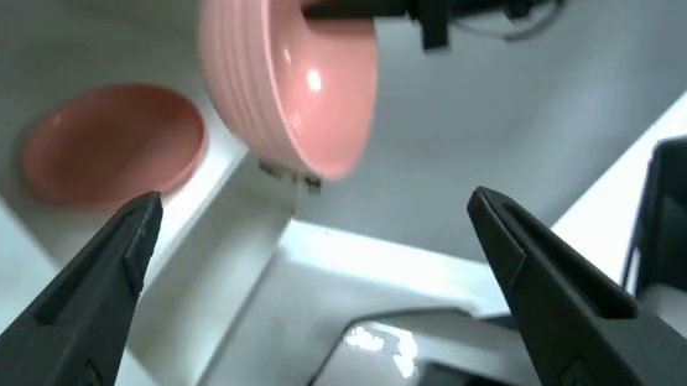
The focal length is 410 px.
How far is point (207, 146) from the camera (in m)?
0.415
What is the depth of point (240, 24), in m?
0.198
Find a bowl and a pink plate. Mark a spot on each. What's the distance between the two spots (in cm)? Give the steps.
Bowl: pixel (289, 66), depth ≈ 30.9 cm
Pink plate: pixel (115, 147), depth ≈ 39.8 cm
Offset in the image plane ≈ 17.5 cm
Depth offset = 39.8 − 30.9 = 8.9 cm
Straight-line distance = √(offset in the image plane² + depth offset²) = √(17.5² + 8.9²) = 19.6 cm
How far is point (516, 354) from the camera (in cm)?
49.6
